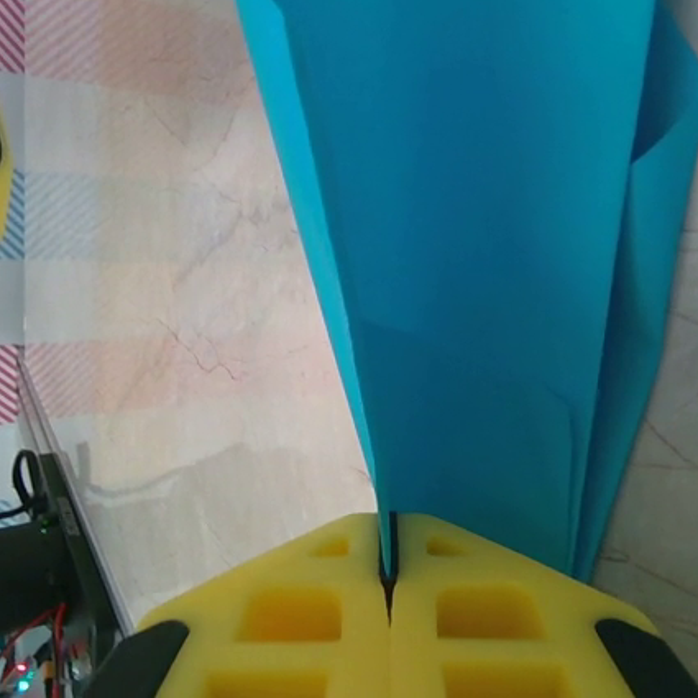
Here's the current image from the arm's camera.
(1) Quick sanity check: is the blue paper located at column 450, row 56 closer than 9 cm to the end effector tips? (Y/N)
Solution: Y
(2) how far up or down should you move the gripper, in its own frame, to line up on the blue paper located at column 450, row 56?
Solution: up: 6.5 cm
